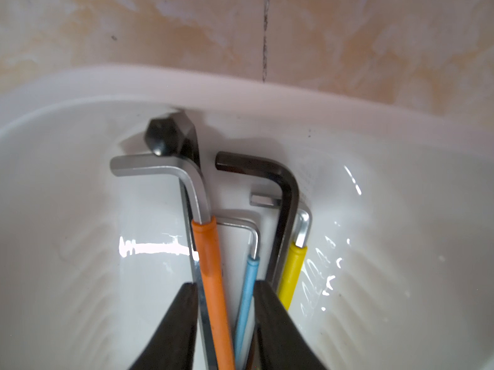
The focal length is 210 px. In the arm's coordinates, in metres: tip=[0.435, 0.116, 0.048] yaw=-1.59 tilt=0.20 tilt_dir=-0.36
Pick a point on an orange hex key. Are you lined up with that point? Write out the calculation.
Orange hex key: at (209, 254)
Where the gripper would land: (220, 278)
Error right in the picture ≈ -0.005 m
Error up in the picture ≈ 0.014 m
Picture right, in the arm's axes = (cos(yaw), sin(yaw)) = (cos(-1.59), sin(-1.59)) = (-0.019, -1.000)
Picture up, in the arm's axes = (-sin(yaw), cos(yaw)) = (1.000, -0.019)
Move = error right · picture right + error up · picture up = -0.005 · (-0.019, -1.000) + 0.014 · (1.000, -0.019) = (0.014, 0.005) m
Goal = tip + move = (0.435, 0.116) + (0.014, 0.005) = (0.449, 0.121) m
Distance to move = √(0.014² + 0.005²) = 0.015 m
Lined up (within 0.02 m)? 0.015 < 0.02, so yes
